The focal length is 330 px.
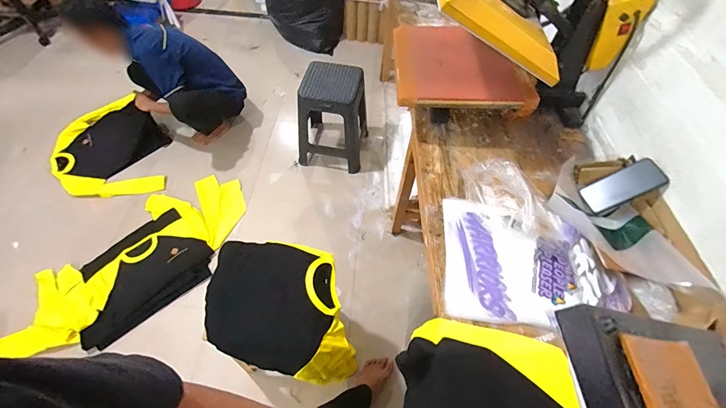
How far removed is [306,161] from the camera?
178.8 centimetres

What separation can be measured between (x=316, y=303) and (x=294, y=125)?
1166 mm

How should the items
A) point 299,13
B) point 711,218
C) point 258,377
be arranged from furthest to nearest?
point 299,13 → point 258,377 → point 711,218

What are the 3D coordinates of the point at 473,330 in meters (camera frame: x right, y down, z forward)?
(0.221, 0.253, 0.659)

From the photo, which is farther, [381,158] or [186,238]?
[381,158]

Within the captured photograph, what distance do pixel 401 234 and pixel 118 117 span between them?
1664 mm

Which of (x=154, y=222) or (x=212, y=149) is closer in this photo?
(x=154, y=222)

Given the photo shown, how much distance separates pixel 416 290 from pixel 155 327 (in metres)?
1.120

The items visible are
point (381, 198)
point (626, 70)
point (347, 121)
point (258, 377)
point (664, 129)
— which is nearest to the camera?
point (664, 129)

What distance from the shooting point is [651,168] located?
0.784 m

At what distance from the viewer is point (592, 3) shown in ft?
2.728

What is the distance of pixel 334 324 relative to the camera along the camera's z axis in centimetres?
91.2

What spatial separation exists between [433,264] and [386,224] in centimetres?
85.3

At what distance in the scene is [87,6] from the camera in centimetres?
205.9

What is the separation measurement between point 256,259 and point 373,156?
98.2 centimetres

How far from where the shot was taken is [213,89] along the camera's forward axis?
1738 mm

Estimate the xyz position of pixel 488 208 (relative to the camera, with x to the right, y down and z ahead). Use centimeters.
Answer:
(32.3, 1.1, 84.3)

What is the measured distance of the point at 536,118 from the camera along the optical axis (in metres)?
1.030

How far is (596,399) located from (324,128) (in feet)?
5.880

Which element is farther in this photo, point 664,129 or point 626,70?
point 626,70

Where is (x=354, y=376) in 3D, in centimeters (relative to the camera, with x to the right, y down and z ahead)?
(-3.3, 66.2, 126.1)

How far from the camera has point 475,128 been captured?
101.9 centimetres

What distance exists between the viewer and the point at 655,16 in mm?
796
